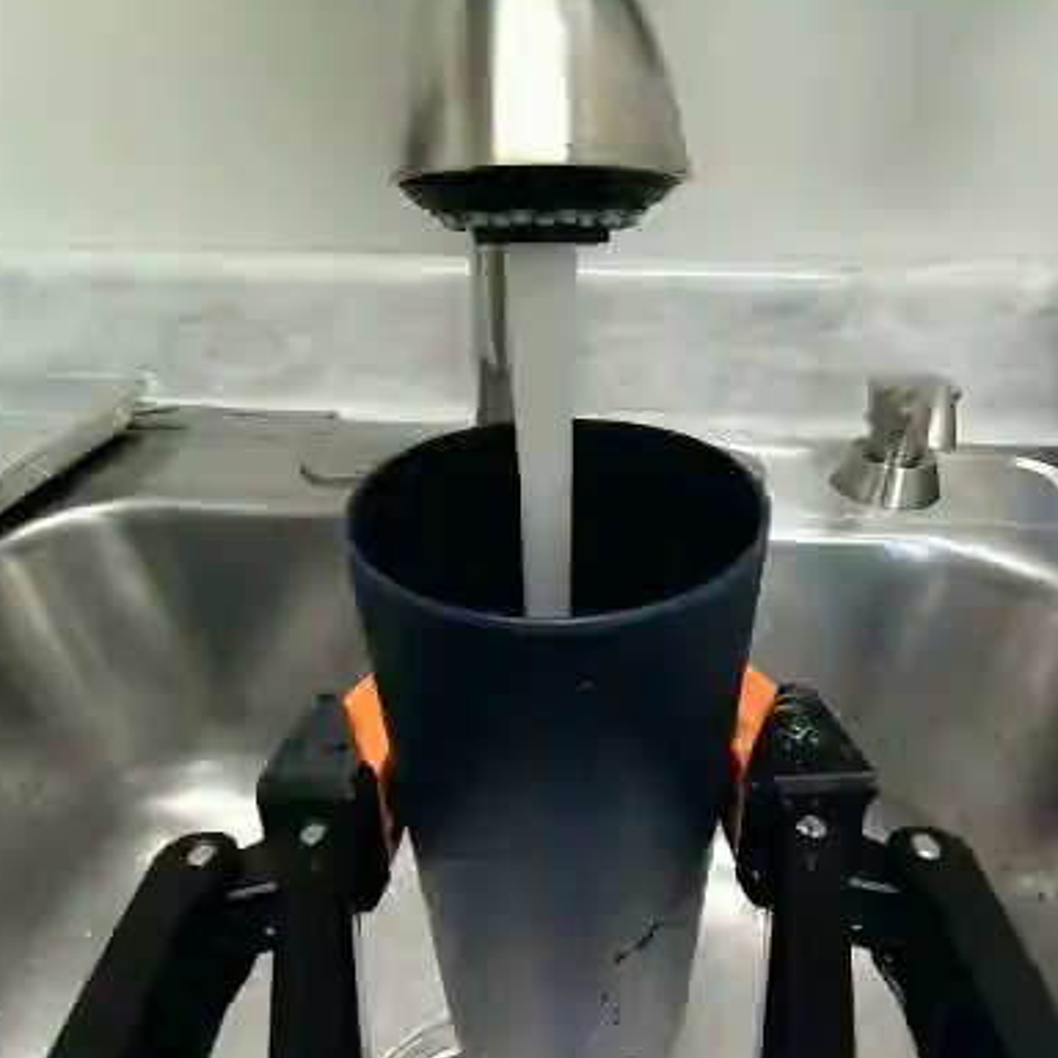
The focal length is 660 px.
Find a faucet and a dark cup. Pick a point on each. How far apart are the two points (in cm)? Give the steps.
Faucet: at (541, 130), depth ≈ 9.8 cm
Dark cup: at (560, 745), depth ≈ 9.8 cm
Difference across the image ≈ 9.2 cm
Depth difference = 9.8 - 9.8 = 0.0 cm
Straight-line distance = √(difference across the image² + depth difference²) = √(9.2² + 0.0²) = 9.2 cm
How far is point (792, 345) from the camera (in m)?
0.395
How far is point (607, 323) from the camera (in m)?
0.402
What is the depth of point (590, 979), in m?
0.132
